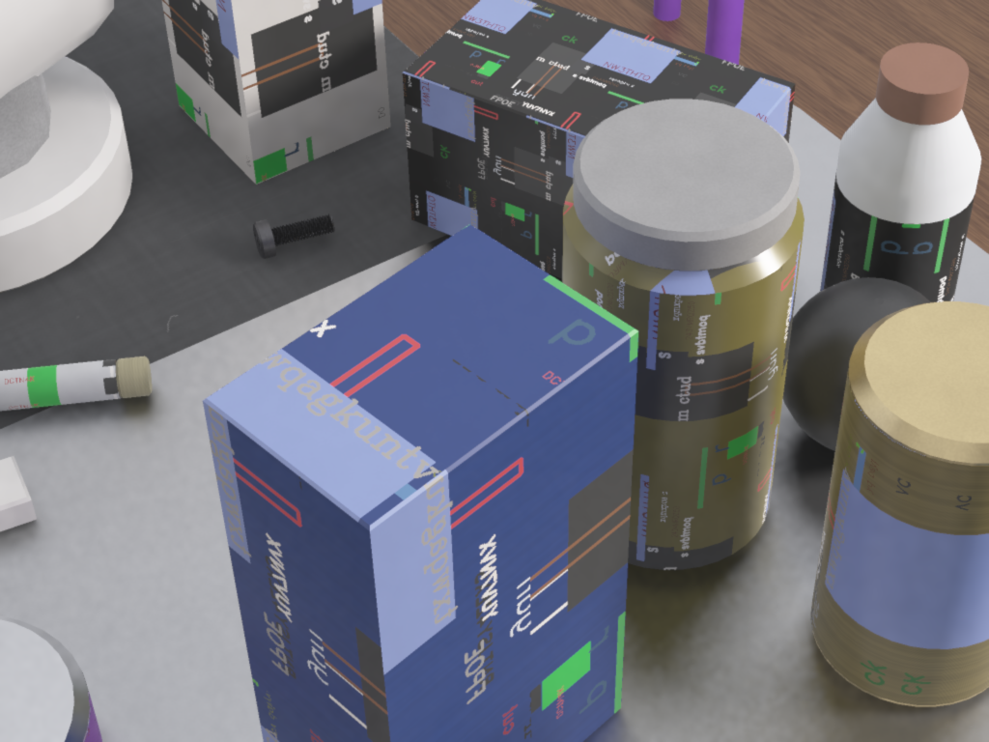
Which one is farther, camera-wise: the bottle near (906, 178) or the box near (436, 508)?
Answer: bottle
Next, the distance between the box near (436, 508) and the bottle near (906, 178). Report lengths in centimetres. Number only.
Answer: 27.0
Seen from the camera, which is farther off, the bolt near (289, 233) or the spot at (927, 658)?
Answer: bolt near (289, 233)
Does the jar near (700, 306) fall at a range of less than 24 cm from the camera? (yes/no)
Answer: No
Tell me how far it is between the spot at (211, 208) and the spot at (927, 658). Report lengths in centimetres. Number only.
Answer: 36.2
Between the spot at (826, 357) and the spot at (211, 208), which is at greater depth?
Answer: spot at (211, 208)
What distance is there between the jar near (700, 306) and the bolt near (289, 233) in centimetres? Number only.
Answer: 25.6
